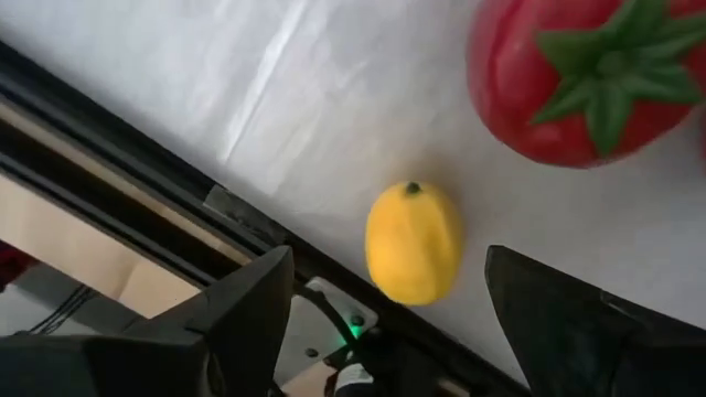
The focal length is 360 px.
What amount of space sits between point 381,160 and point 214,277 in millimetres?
134

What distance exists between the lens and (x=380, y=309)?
225mm

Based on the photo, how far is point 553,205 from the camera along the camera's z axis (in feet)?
0.602

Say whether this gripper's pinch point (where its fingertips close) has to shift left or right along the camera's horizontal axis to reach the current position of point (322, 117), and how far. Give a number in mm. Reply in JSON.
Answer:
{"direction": "left", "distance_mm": 27}

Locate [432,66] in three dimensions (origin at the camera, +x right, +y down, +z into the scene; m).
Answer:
(0.034, -0.060, 0.158)

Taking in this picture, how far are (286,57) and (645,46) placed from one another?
0.134 m

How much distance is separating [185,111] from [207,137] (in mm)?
17

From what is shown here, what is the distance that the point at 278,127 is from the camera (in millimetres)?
187

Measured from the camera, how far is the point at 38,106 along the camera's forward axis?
181 millimetres

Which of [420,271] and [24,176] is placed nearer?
[420,271]

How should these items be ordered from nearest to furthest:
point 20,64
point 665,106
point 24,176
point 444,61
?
point 665,106 < point 444,61 < point 20,64 < point 24,176

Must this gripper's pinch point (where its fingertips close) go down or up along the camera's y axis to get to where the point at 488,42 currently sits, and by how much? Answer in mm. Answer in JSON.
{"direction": "up", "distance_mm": 68}

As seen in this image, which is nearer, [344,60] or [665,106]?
[665,106]

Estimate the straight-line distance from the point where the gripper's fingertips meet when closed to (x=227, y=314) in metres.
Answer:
0.056

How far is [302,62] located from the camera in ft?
0.546

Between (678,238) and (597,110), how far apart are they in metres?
0.140

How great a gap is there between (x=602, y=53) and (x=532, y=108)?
21 millimetres

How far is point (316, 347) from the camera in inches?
9.81

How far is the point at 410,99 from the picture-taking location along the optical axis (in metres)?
0.167

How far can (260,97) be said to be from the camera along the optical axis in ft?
0.590

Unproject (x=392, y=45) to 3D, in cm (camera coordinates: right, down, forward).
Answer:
(1.6, -6.8, 15.6)

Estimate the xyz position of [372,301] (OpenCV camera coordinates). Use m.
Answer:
(0.010, 0.063, 0.224)

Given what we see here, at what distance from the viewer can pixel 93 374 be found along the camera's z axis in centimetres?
3.7

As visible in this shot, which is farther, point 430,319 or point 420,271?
point 430,319

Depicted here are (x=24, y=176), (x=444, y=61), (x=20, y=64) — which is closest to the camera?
(x=444, y=61)

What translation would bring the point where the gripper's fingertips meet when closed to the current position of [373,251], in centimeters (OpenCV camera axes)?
(-0.2, 0.5, 5.9)
